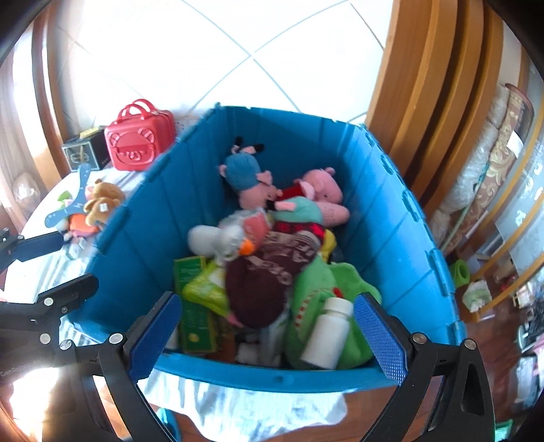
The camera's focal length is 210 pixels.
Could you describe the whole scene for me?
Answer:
A large open blue bin full of soft toys and other items stands on a white covering, with black gripper fingers with blue pads in front of it. Behind it is a white wall with diagonal lines, and a red bag and more soft toys are on the left. On the right are curved brown wooden panels, rolled-up material and a cluttered floor.
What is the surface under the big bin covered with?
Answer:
A white cloth or sheet
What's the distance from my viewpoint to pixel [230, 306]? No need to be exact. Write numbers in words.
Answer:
twenty-five centimetres
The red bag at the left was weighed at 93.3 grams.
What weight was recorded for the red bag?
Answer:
93.3 grams
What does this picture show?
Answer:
It shows black and blue gripper fingers in front of a big blue bin filled with colourful soft toys, a white bottle and other mixed items.
